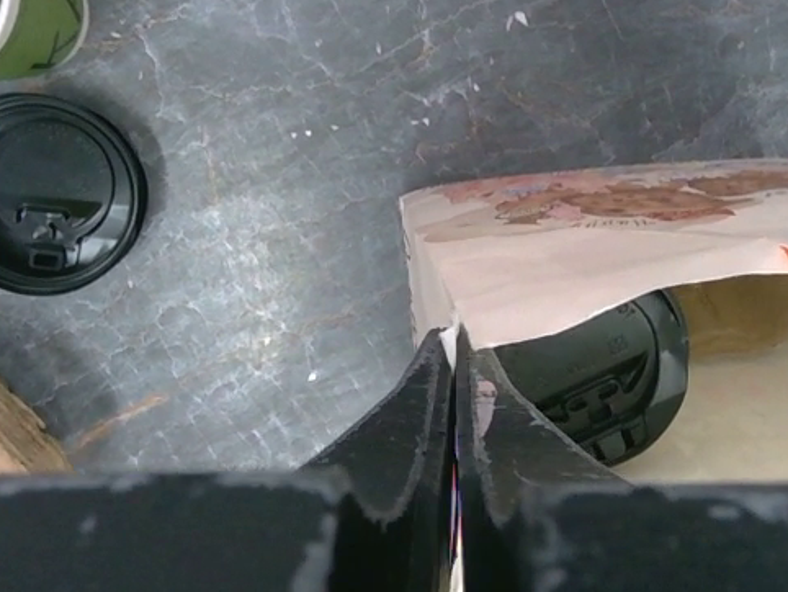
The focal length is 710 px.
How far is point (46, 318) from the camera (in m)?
0.37
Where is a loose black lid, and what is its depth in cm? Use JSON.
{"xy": [40, 195], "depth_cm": 33.7}
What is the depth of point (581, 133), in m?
0.38
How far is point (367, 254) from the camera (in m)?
0.38
